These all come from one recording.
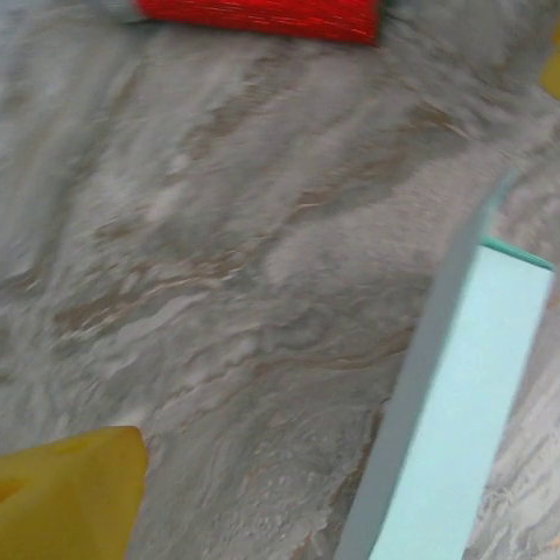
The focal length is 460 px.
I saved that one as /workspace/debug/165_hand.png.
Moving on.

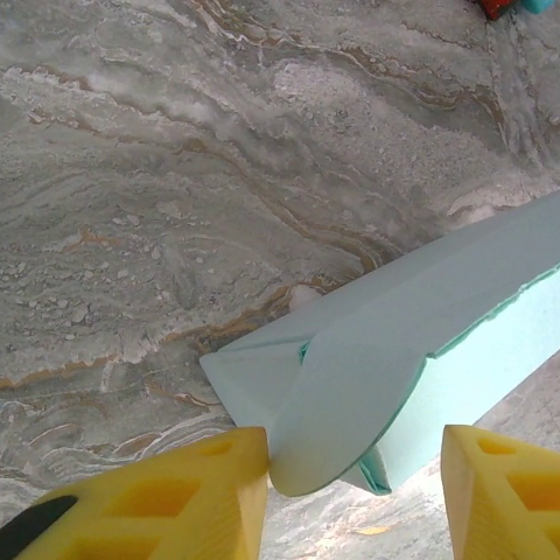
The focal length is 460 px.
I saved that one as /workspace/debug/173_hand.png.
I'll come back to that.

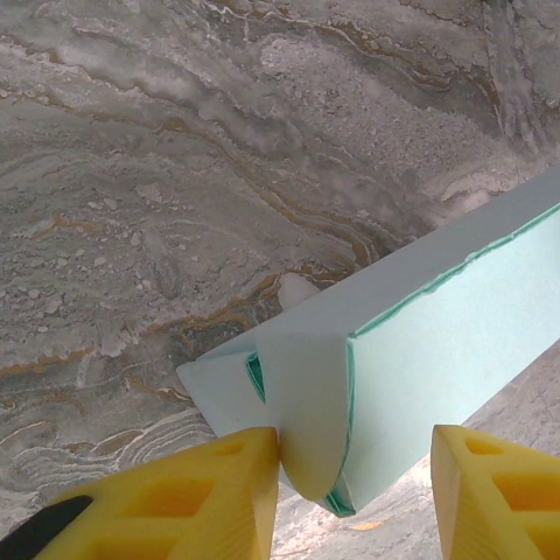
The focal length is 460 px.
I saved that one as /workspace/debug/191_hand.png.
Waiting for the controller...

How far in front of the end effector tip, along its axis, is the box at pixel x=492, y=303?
3.7 cm
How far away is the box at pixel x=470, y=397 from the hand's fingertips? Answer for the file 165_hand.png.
9.2 cm
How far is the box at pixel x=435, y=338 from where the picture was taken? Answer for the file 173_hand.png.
9.3 cm
